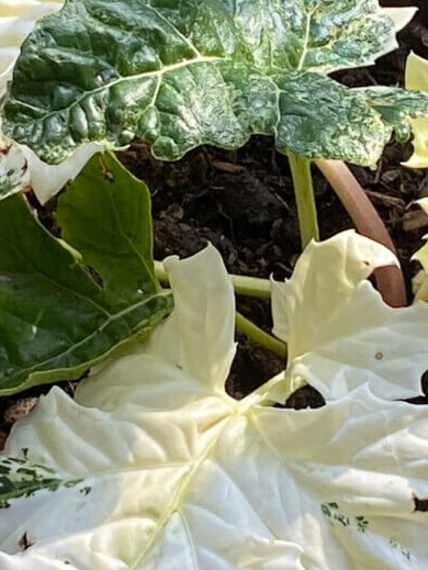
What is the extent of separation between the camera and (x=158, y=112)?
52cm

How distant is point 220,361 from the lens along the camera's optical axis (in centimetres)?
60

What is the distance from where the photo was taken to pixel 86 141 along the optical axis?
50 cm

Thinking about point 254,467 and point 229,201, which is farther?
point 229,201

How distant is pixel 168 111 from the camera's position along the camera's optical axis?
1.69 ft

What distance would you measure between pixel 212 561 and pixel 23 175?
0.24 metres

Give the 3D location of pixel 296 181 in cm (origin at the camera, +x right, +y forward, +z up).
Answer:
(6, 69, 7)

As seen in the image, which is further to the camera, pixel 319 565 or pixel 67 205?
pixel 67 205

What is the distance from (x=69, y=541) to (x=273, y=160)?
0.46m

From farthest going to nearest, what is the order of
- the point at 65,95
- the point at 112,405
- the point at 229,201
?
1. the point at 229,201
2. the point at 112,405
3. the point at 65,95

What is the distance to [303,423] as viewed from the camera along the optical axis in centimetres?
56

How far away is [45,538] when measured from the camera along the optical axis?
538 millimetres

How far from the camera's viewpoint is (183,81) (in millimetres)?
537

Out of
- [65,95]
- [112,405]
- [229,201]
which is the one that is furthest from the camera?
[229,201]

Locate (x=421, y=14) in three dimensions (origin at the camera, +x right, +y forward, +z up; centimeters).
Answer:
(21, 98, 27)

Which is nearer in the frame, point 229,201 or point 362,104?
point 362,104

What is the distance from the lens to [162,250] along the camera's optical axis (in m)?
0.82

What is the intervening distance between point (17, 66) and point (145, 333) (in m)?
0.21

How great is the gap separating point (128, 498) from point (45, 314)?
0.15m

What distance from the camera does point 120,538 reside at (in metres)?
0.54

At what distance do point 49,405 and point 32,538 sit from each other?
8cm

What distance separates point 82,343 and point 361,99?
238 mm

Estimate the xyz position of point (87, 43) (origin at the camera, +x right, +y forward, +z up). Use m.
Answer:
(-0.07, 0.53, 0.13)
